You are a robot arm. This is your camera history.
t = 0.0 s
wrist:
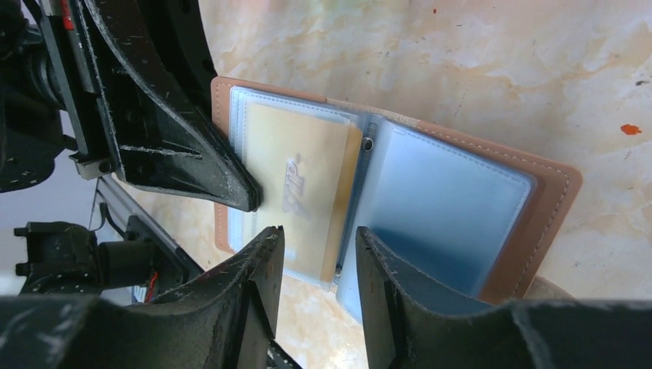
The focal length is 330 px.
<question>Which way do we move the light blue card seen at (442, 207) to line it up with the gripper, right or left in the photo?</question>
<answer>left</answer>
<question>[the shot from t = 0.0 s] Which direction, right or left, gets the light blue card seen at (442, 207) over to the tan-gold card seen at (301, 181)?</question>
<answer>left</answer>
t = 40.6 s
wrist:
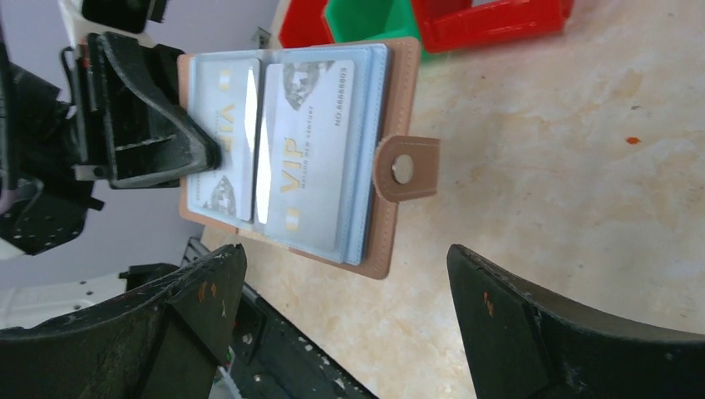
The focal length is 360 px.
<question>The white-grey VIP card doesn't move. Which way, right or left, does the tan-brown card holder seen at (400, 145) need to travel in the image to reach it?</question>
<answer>left</answer>
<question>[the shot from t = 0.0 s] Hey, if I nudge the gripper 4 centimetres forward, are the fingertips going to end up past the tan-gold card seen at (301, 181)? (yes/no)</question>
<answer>yes</answer>
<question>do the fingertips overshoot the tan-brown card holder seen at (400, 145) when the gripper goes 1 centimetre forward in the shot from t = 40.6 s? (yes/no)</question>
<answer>no</answer>
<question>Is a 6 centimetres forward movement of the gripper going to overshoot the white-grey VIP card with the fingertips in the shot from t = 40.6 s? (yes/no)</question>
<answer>no</answer>
